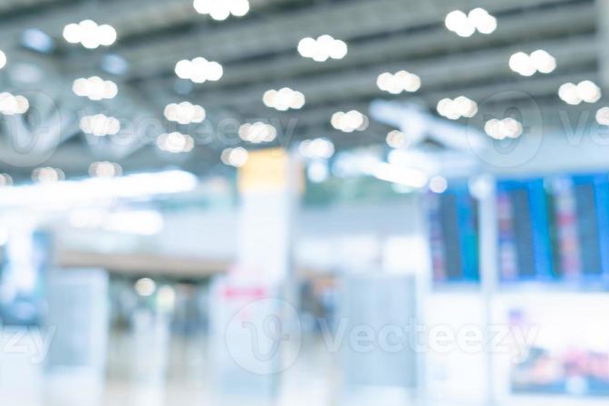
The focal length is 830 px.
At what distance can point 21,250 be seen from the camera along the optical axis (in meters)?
16.6

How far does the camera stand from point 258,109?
27.7 m

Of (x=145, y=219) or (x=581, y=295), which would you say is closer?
(x=581, y=295)

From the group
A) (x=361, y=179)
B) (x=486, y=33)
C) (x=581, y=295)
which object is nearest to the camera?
(x=581, y=295)

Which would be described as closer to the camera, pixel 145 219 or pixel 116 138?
pixel 116 138

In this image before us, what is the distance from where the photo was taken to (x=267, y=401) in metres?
12.4

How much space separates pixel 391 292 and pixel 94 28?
8488mm

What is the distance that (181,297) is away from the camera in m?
35.2

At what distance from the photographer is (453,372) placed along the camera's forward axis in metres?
10.4

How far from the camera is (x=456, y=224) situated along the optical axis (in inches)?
415

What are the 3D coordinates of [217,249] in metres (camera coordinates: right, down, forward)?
(-4.42, 2.34, 42.54)

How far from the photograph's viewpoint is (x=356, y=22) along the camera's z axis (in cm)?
1824

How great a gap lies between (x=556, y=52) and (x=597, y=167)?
10.8 metres

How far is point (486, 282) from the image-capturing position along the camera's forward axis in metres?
10.0

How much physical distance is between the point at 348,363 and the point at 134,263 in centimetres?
2105

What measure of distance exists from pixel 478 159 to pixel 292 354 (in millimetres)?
11355

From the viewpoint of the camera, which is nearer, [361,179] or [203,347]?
[203,347]

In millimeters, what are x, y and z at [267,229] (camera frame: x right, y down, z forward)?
(-591, 426, 13588)

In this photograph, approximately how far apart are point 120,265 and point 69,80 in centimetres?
1005

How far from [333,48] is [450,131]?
15.4 ft

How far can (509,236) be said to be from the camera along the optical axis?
9.98 metres

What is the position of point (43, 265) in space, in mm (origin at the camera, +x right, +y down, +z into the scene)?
(-5044, 1207, 16355)

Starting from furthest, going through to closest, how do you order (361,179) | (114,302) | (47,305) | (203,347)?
(361,179) > (114,302) > (203,347) > (47,305)
